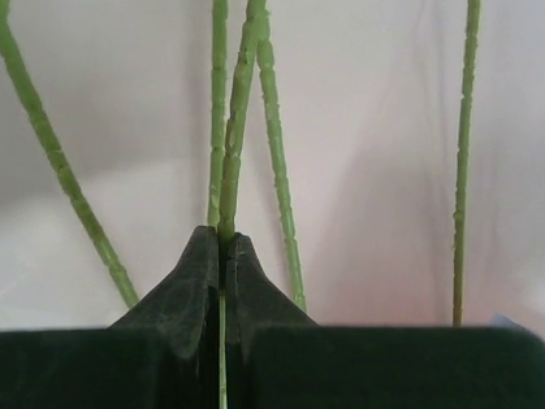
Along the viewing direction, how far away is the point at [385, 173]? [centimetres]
24.5 cm
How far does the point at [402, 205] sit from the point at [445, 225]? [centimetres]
4.3 cm
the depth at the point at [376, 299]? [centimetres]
26.3 cm
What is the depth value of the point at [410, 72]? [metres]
0.240 m
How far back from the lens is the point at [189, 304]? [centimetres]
9.0 cm
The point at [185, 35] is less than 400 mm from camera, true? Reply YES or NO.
YES
